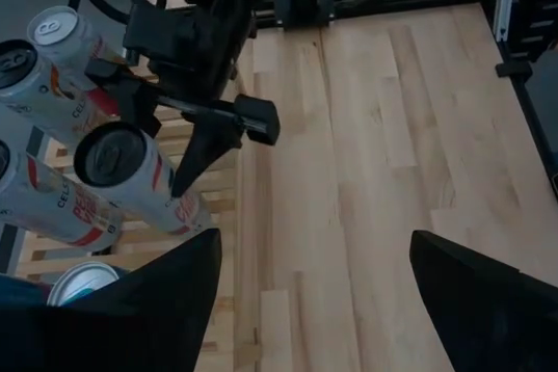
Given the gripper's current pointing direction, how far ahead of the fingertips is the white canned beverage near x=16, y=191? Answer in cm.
13.1 cm more.
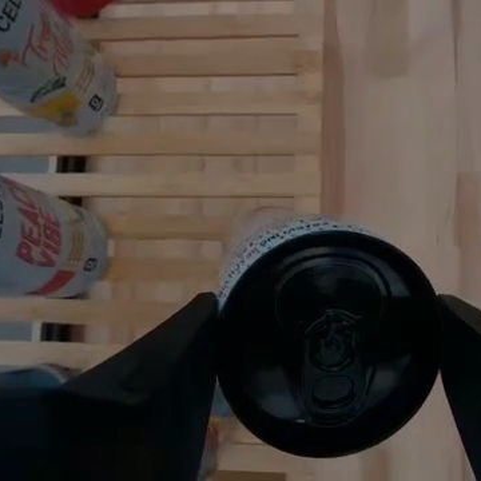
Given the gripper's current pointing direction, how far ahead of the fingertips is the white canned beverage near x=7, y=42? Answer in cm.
10.7 cm more.
